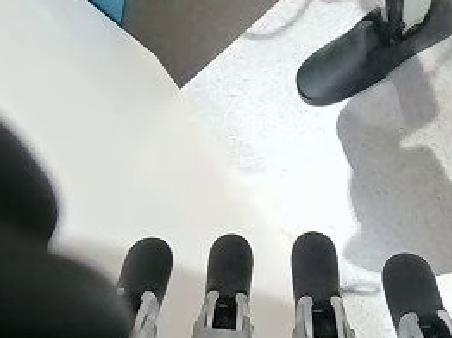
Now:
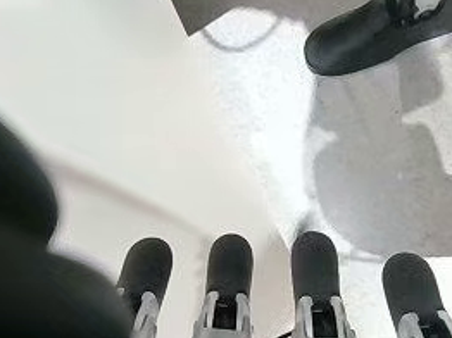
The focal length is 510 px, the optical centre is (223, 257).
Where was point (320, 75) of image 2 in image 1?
[316, 105]
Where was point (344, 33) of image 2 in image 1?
[335, 60]
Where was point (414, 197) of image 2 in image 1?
[437, 208]
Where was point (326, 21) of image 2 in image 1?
[314, 52]
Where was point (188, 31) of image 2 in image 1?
[178, 84]
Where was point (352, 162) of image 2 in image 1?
[366, 185]
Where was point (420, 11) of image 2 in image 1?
[407, 27]
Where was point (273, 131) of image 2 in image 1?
[279, 168]
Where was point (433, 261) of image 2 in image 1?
out of view
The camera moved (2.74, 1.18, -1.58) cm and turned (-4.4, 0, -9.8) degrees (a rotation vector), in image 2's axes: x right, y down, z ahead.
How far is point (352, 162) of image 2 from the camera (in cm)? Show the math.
In image 1: (366, 185)
Lens distortion: small
Corrected for the turn = (366, 185) rotated by (4.4, 0, 9.8) degrees = (381, 171)
Disparity in x = 381 - 352 = 29 px
Pixels from centre = 381 - 223 = 158 px
Depth = (focal length * move right - pixels from centre * move ahead) / disparity = (510 * 2.74 - 158 * (-1.58)) / 29 = (1397.4 - (-249.64)) / 29 = 1647.04 / 29 = 56.8 cm
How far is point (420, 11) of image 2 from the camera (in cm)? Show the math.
In image 1: (407, 27)
Lens distortion: small
Corrected for the turn = (407, 27) rotated by (4.4, 0, 9.8) degrees = (455, 15)
Disparity in x = 455 - 420 = 35 px
Pixels from centre = 455 - 223 = 232 px
Depth = (focal length * move right - pixels from centre * move ahead) / disparity = (510 * 2.74 - 232 * (-1.58)) / 35 = (1397.4 - (-366.56)) / 35 = 1763.96 / 35 = 50.4 cm
